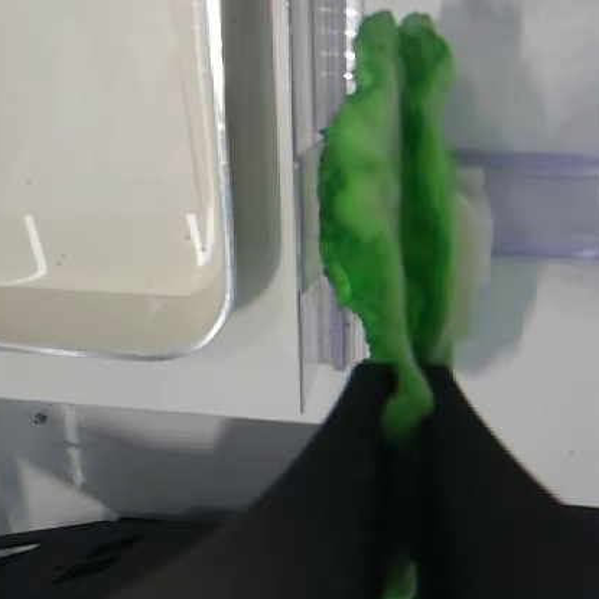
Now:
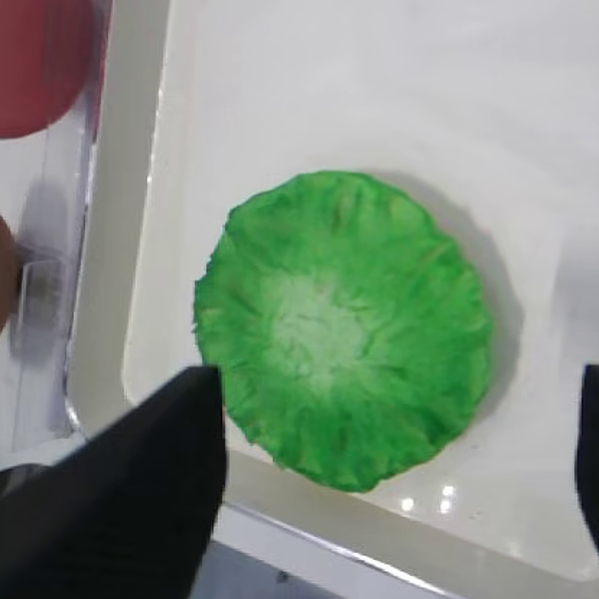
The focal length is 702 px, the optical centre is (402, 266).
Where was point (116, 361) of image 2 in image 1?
out of view
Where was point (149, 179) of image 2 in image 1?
out of view
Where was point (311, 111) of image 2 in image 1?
out of view
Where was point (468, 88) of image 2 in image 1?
out of view
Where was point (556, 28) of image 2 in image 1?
out of view
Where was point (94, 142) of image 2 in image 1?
out of view
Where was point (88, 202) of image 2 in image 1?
out of view
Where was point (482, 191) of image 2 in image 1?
out of view
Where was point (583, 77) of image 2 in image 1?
out of view
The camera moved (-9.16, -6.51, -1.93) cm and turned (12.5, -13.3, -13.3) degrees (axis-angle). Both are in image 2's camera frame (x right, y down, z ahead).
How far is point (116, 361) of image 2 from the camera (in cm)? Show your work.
Match in image 1: out of view, so can't triangulate
Estimated depth ≈ 32.6 cm
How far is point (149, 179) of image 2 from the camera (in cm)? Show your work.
Match in image 1: out of view, so can't triangulate
Estimated depth ≈ 31.5 cm
